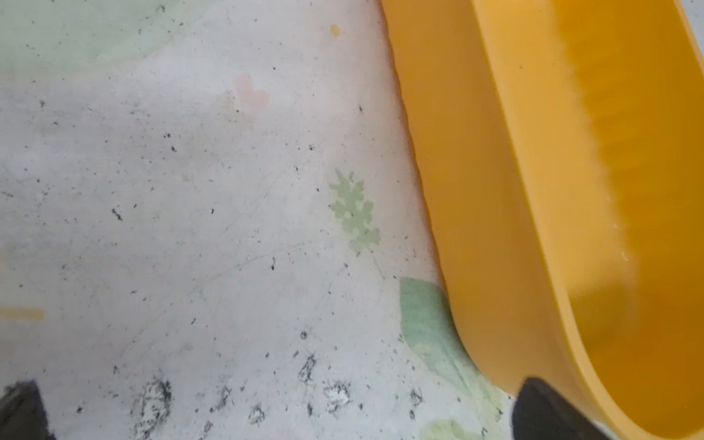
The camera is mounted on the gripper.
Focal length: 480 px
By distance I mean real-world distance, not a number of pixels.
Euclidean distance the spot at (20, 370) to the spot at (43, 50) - 10.2 centimetres
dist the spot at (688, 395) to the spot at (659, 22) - 18.4 centimetres
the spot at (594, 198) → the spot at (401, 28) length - 16.5 centimetres
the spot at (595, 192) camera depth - 31.7 centimetres
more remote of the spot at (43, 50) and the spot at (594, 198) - the spot at (594, 198)
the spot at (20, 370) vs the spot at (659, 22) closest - the spot at (20, 370)
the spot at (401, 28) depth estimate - 23.2 centimetres
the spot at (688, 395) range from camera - 23.9 centimetres
